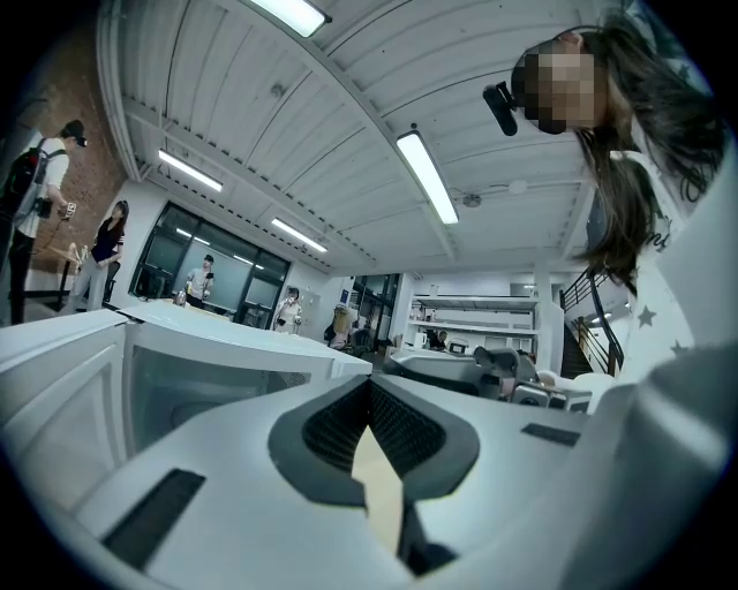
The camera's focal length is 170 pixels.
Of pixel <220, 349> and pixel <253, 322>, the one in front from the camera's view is pixel <220, 349>.
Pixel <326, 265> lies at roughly 4.58 m from the camera.
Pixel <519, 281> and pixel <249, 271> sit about 6.02 m from each other.
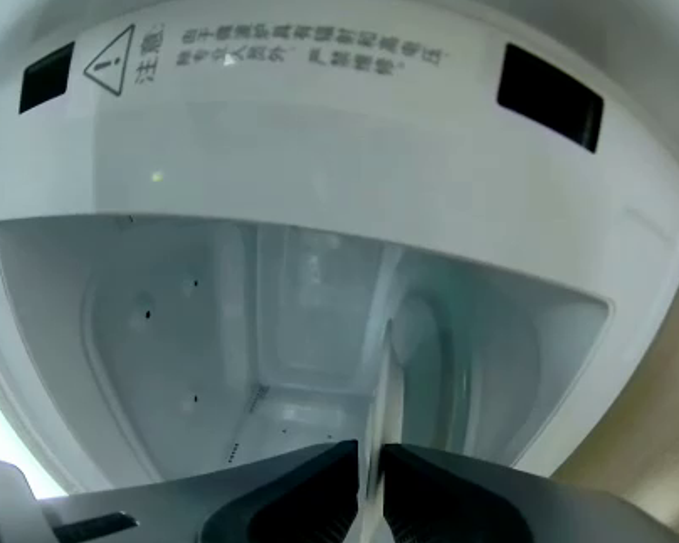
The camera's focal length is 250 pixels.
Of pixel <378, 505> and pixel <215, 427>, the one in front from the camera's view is pixel <378, 505>.
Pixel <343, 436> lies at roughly 0.31 m from the camera.
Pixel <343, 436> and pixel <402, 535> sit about 0.26 m from each other.
